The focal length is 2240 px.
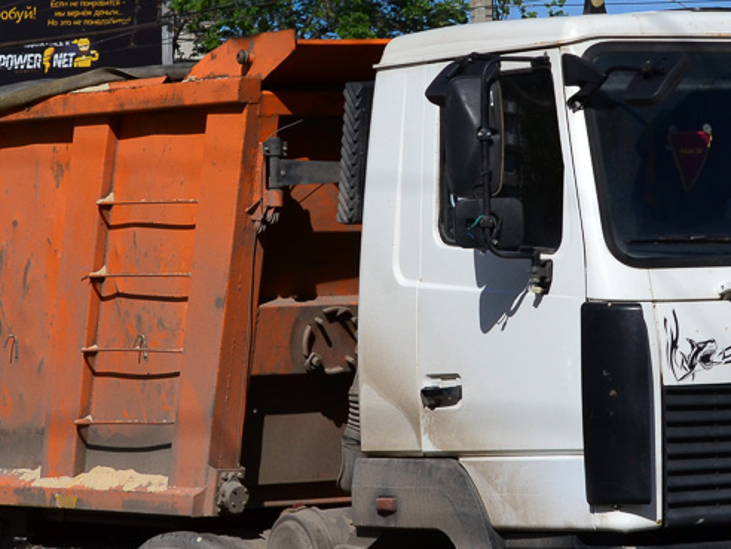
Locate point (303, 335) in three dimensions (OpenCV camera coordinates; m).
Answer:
(-0.24, 0.24, 8.76)

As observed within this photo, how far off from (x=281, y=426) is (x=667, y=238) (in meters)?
2.18

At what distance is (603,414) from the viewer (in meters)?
7.04

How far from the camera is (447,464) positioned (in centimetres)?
768

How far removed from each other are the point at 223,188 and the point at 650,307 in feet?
7.44

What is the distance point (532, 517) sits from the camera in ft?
23.9

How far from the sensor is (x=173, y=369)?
9.01m

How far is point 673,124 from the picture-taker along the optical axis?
740 cm

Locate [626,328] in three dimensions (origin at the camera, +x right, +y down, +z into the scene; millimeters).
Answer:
(820, 168, 7035)

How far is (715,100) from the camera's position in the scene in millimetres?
7458

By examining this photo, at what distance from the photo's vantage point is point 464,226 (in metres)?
7.70

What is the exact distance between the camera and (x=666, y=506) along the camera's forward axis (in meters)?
6.98

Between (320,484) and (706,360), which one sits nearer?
(706,360)

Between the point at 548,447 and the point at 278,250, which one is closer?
the point at 548,447

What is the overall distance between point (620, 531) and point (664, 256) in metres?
0.89

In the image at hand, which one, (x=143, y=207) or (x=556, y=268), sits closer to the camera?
(x=556, y=268)

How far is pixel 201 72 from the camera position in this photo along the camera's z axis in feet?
29.6

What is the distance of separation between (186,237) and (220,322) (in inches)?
18.2

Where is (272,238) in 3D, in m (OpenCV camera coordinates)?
(-0.36, -0.14, 8.72)

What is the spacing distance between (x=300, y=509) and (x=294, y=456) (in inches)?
14.1

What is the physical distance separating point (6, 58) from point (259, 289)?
30978 millimetres
